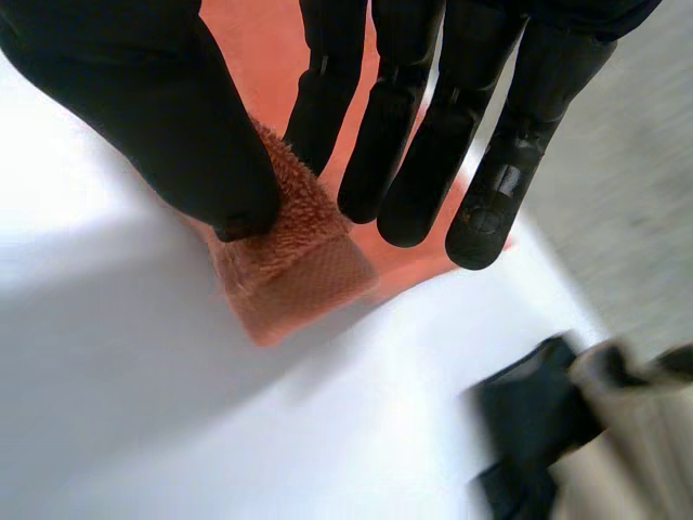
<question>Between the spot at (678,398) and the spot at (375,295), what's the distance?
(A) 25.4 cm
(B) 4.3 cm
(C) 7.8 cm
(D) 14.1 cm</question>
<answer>(D) 14.1 cm</answer>
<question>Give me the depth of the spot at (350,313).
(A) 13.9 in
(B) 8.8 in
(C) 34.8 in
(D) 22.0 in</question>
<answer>(B) 8.8 in</answer>
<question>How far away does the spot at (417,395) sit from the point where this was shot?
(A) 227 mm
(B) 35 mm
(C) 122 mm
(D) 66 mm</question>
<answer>(A) 227 mm</answer>
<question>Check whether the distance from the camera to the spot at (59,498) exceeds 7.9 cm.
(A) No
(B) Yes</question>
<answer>(B) Yes</answer>
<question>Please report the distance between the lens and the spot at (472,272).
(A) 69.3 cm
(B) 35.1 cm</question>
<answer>(B) 35.1 cm</answer>
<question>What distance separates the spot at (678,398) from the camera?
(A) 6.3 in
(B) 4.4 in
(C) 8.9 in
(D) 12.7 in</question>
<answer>(A) 6.3 in</answer>
